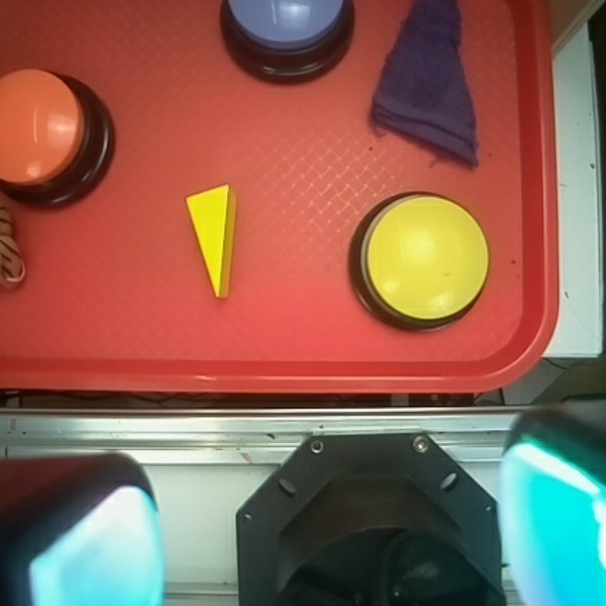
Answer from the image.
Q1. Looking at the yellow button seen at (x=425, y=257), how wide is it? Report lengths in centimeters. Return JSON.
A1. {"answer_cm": 7}

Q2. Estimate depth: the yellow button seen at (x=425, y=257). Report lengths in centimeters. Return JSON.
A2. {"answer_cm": 26}

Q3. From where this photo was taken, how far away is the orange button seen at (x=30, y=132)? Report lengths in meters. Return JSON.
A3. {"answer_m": 0.26}

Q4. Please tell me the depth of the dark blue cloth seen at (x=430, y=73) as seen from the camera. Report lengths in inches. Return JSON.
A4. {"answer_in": 11}

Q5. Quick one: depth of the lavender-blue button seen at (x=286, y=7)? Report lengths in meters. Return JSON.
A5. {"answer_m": 0.26}

